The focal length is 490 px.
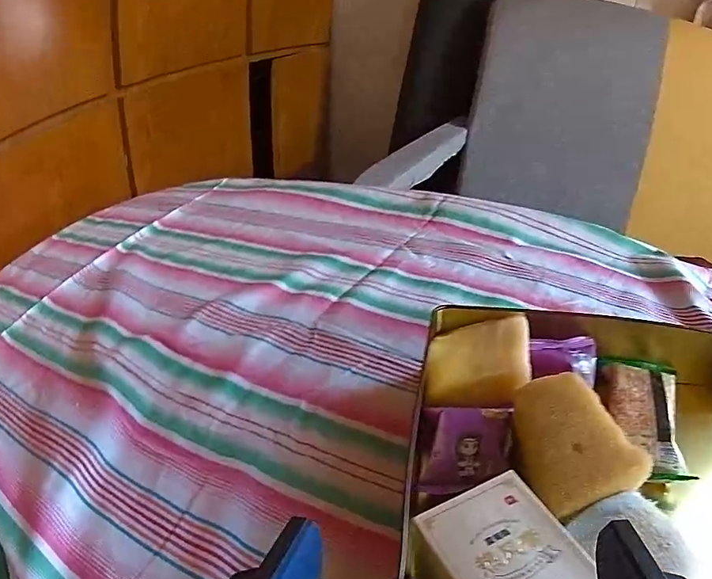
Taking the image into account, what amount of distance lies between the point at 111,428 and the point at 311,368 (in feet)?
0.501

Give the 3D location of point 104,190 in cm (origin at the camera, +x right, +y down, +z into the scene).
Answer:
(-46.1, -19.8, 78.9)

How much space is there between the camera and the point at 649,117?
0.818 m

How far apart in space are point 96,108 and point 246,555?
787 mm

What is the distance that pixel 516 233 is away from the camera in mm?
506

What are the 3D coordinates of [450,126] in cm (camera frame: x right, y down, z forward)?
(19.4, -37.3, 103.9)

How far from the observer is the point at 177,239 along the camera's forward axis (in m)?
0.554

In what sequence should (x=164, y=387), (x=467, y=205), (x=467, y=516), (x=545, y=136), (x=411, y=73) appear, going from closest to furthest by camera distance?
(x=467, y=516) < (x=164, y=387) < (x=467, y=205) < (x=545, y=136) < (x=411, y=73)

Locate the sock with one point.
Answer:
[652, 538]

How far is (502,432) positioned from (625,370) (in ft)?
0.393

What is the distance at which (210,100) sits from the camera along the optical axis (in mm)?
979

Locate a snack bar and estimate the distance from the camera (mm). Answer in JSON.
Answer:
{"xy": [644, 411], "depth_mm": 255}

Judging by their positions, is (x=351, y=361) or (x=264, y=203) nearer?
(x=351, y=361)

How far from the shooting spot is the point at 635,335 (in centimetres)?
29.7

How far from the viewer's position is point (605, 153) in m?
0.882

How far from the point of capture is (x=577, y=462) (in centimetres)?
20.1

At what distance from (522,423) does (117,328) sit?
349 millimetres

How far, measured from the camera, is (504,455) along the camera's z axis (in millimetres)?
230

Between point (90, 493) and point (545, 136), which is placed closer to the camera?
point (90, 493)
